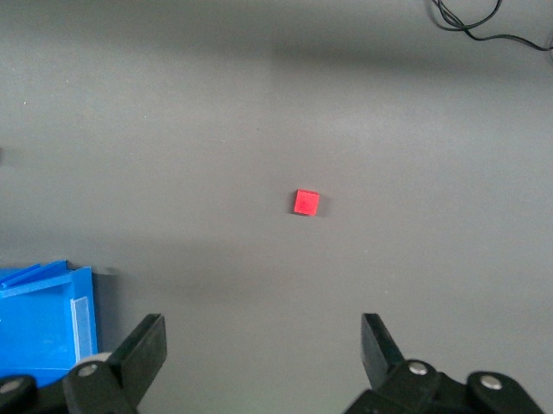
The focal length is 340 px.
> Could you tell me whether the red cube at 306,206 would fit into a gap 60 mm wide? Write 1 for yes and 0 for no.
1
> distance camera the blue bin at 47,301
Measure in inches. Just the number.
25.2
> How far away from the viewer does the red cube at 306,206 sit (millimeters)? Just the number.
566
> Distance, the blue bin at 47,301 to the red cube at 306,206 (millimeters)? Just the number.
534
